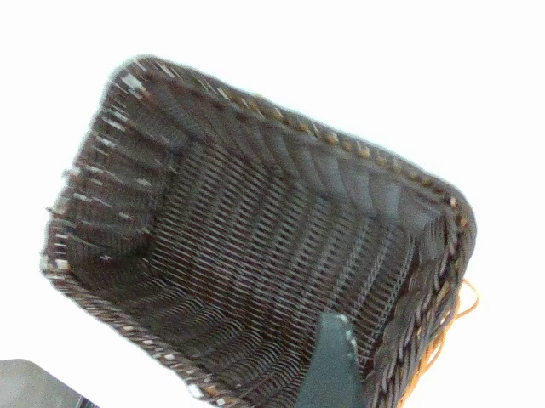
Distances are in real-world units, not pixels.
Q1. How far does the spot at pixel x=208, y=307 sit from the spot at pixel x=340, y=133?
A1. They're about 22 cm apart.

Q2. If you stretched a string from the spot at pixel x=443, y=69 straight to the spot at pixel x=484, y=131, how long would it be?
A2. I get 7 cm.

Q3. depth of the spot at pixel x=491, y=53
A3. About 45 cm from the camera.

Q4. What's the distance from my viewpoint to the spot at pixel x=398, y=284?
A4. The depth is 44 cm.

Q5. What is the distance between the camera and the spot at pixel x=484, y=131?
A5. 44 cm from the camera.

Q6. The spot at pixel x=229, y=78 is how far from the camera?
A6. It's 53 cm away.

